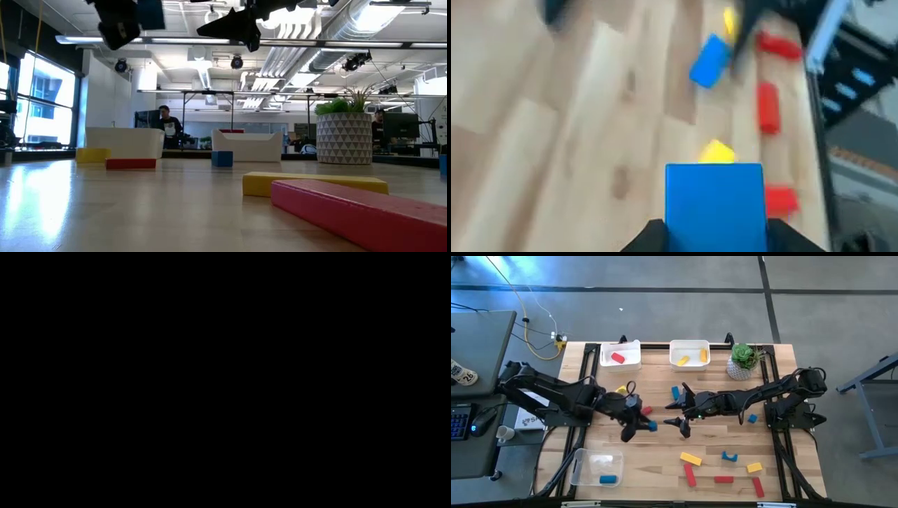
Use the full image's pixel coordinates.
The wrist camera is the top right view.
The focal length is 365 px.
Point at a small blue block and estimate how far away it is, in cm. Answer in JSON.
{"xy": [714, 215], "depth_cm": 10.5}
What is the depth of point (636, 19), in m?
0.46
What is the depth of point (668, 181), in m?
0.11
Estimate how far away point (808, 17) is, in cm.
62.3
